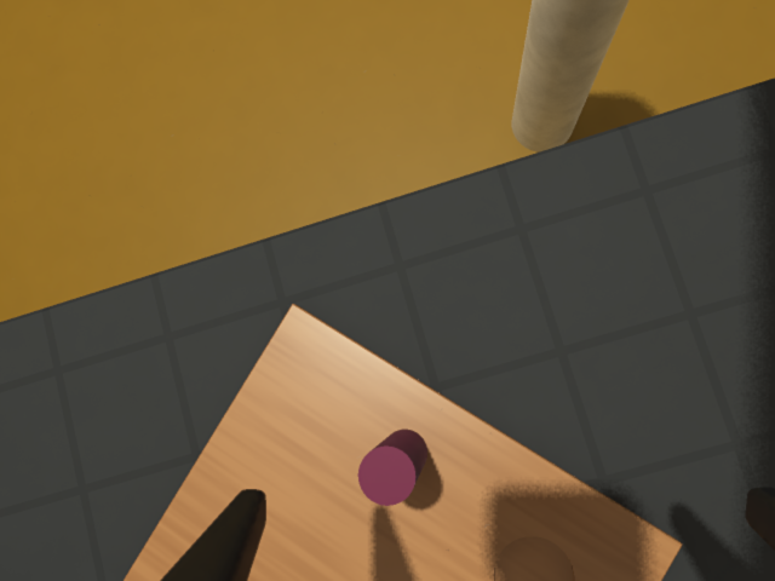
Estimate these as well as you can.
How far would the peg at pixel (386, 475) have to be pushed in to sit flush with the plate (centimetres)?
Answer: 6cm.
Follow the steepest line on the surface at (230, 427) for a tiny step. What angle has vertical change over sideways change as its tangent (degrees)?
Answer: 0 deg.
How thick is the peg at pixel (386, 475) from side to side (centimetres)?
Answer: 2cm.
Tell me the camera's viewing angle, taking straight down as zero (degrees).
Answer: 10 deg.
